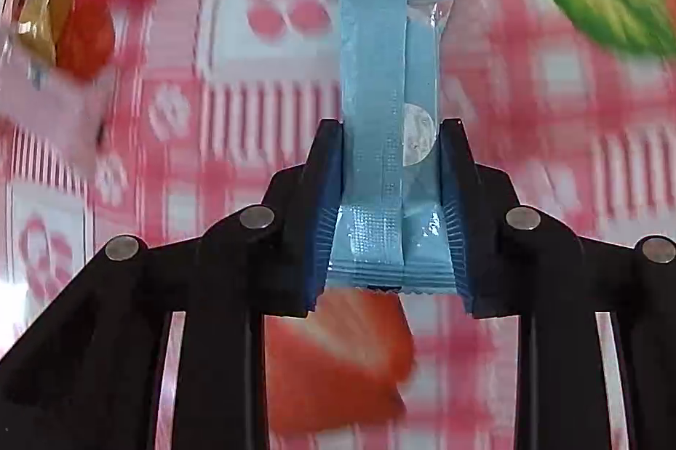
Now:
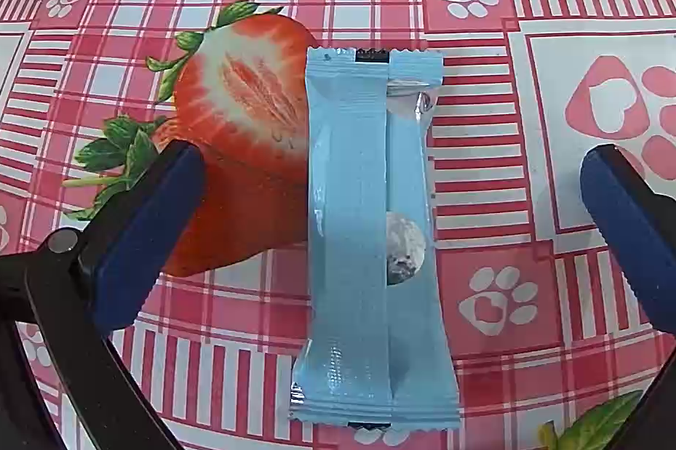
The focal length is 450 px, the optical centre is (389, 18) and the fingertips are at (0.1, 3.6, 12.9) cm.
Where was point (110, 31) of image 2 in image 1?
[169, 227]
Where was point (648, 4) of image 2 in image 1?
out of view
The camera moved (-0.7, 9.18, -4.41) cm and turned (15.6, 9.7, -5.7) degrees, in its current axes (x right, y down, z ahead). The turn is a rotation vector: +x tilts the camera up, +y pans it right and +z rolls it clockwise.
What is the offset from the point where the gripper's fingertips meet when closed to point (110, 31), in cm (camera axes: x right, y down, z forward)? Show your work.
In image 1: (169, 227)
Lens distortion: too large to triangulate
Estimated depth ≈ 13.7 cm
Right of the camera ≈ -9.9 cm
Down from the camera ≈ 0.5 cm
Offset = (right, down, depth) − fingertips = (-9.9, 0.5, 13.7) − (0.1, 3.6, 12.9) = (-10.0, -3.1, 0.8) cm
Between the fingers? no
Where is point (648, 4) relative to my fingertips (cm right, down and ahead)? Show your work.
In image 1: out of view, so can't triangulate
Estimated depth ≈ 14.3 cm
Right of the camera ≈ 9.3 cm
Down from the camera ≈ -0.5 cm
Offset = (right, down, depth) − fingertips = (9.3, -0.5, 14.3) − (0.1, 3.6, 12.9) = (9.2, -4.1, 1.4) cm
Between the fingers? no
